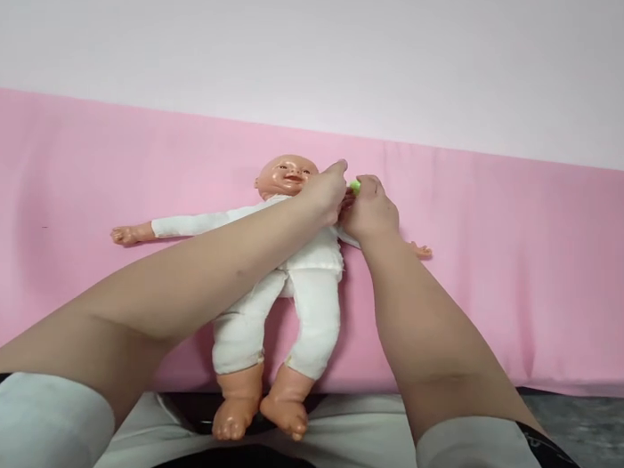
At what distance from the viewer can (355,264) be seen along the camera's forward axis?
450 millimetres

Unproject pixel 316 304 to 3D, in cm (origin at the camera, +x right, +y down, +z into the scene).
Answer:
(0.7, 10.5, 32.8)

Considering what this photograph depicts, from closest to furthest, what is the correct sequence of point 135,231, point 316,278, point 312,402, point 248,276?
point 248,276
point 316,278
point 135,231
point 312,402

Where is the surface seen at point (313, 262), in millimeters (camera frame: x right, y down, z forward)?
(4, 48, 371)

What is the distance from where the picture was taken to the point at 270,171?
0.459 meters

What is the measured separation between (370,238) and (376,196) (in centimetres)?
9.8

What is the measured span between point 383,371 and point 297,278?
0.567 feet

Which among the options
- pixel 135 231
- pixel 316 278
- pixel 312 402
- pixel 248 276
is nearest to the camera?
pixel 248 276

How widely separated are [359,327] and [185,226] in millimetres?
322

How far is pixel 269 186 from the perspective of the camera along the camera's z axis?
18.07 inches

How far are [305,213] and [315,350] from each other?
0.193 metres

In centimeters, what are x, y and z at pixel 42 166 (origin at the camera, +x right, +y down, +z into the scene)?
(-51.7, -17.5, 57.7)

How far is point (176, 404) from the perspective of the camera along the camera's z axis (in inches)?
21.29

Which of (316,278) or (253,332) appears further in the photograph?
(316,278)

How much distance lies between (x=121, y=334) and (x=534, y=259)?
0.639m

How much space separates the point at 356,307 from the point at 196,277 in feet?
0.744

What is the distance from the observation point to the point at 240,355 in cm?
29.6

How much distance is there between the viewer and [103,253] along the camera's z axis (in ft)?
1.437

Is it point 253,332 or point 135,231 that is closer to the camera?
point 253,332

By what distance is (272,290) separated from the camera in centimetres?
34.1

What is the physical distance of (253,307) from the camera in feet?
1.054

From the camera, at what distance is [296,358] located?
0.979ft
